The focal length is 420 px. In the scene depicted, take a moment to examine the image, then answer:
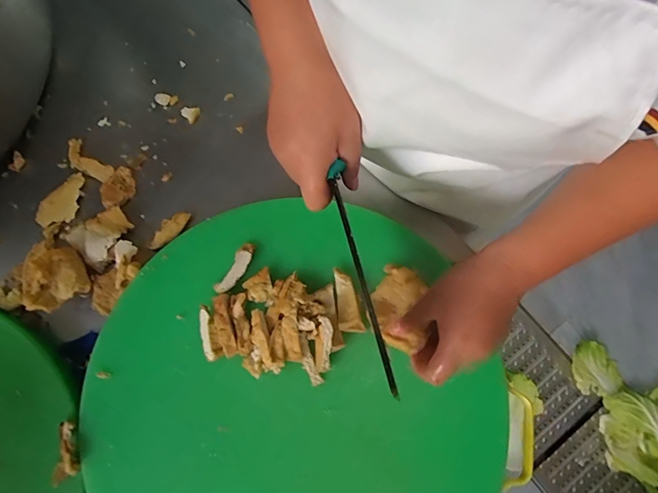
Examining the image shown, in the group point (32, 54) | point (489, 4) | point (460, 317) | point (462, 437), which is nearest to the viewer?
point (489, 4)

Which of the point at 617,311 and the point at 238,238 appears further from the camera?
the point at 617,311

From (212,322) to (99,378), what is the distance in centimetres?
12.5

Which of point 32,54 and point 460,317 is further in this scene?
point 32,54

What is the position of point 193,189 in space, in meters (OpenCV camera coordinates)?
(-0.163, -0.068, 0.501)

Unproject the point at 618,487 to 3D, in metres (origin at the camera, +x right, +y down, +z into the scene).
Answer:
(0.825, 0.687, 1.196)

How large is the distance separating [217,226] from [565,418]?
122.1cm

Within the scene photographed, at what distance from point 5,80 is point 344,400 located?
0.497m

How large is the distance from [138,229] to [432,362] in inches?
14.29

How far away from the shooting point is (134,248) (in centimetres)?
47.6

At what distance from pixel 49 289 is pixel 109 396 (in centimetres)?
13.4

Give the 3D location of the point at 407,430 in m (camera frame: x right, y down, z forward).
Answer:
(0.076, 0.179, 0.406)

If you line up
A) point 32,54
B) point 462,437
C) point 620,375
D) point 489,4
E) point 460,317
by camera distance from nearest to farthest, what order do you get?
point 489,4, point 460,317, point 462,437, point 32,54, point 620,375

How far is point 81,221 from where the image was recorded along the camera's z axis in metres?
0.498

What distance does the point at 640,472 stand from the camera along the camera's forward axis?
3.659ft

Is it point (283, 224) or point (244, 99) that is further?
point (244, 99)

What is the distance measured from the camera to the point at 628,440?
1.165 metres

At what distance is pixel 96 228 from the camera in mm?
486

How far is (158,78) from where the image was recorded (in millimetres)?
544

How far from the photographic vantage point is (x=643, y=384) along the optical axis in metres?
1.230

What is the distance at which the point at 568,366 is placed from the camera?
125.1cm

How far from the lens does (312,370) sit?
414mm

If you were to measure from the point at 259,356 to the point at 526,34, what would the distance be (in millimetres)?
338
